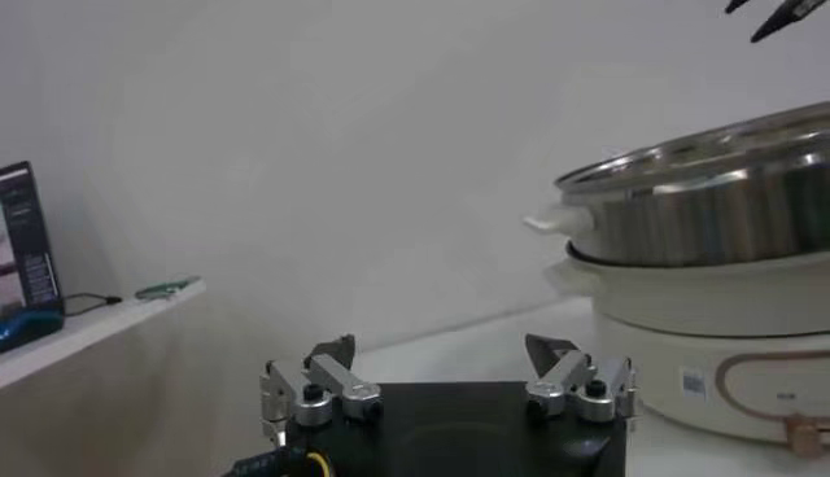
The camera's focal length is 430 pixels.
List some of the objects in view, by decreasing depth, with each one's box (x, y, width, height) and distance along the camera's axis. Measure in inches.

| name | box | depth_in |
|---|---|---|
| black computer monitor | [0, 162, 64, 159] | 26.8 |
| white electric cooker | [525, 104, 305, 352] | 11.9 |
| stainless steel steamer pot | [525, 102, 305, 165] | 10.8 |

